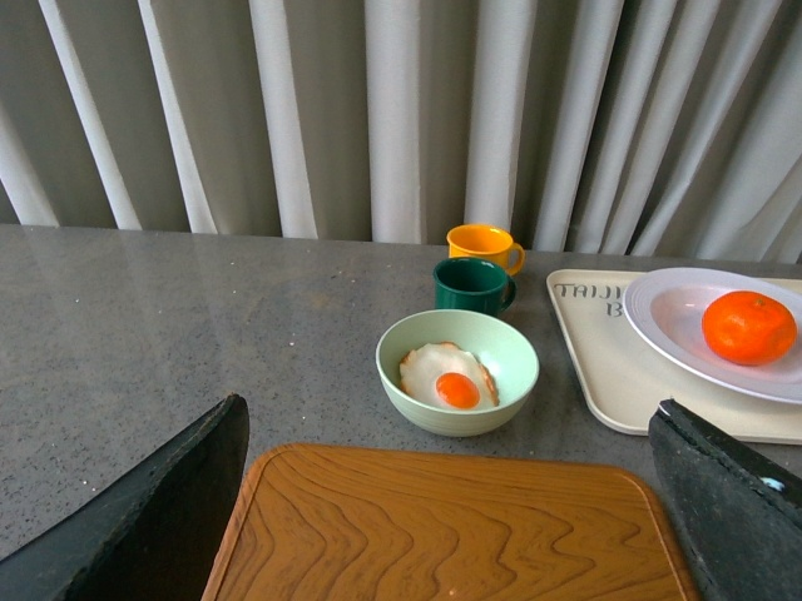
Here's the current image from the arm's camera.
Question: how far forward along the approach axis is the green bowl at pixel (x=503, y=349) relative to the finger tips
Use mm.
Answer: 282

Question: In this wrist-cam shot, is the green bowl at pixel (x=503, y=349) on the left or the right side of the fingers?
Answer: right

Question: Give the depth of the wooden board at pixel (x=332, y=522) relative to the camera. Use mm.
Answer: 323

Question: Up or down in the image to point at the wooden board at pixel (x=332, y=522)?
Answer: down

Question: Would you say the wooden board at pixel (x=332, y=522) is left or right of the gripper?
Answer: left

